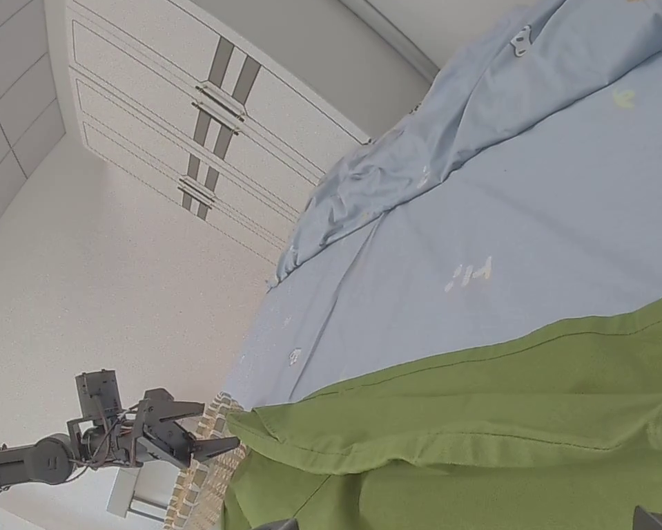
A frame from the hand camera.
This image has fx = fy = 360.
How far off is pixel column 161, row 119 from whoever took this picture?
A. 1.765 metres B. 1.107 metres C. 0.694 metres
A

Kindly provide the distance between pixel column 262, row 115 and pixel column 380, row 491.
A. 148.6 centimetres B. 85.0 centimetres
A

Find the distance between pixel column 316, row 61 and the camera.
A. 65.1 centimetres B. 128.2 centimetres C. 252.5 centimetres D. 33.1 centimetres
B

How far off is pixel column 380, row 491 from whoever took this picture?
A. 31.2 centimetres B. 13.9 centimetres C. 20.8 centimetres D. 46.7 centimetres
C

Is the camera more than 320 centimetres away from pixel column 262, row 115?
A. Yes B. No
B

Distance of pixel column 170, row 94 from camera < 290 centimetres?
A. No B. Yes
B

